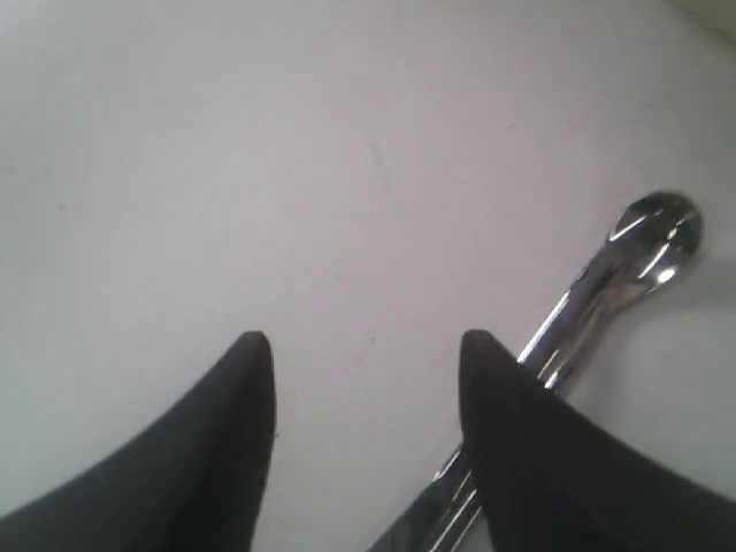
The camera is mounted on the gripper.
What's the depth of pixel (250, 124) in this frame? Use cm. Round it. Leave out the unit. 27
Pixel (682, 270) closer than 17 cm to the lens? no
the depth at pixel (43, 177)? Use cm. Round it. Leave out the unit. 28
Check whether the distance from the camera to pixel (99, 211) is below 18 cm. no
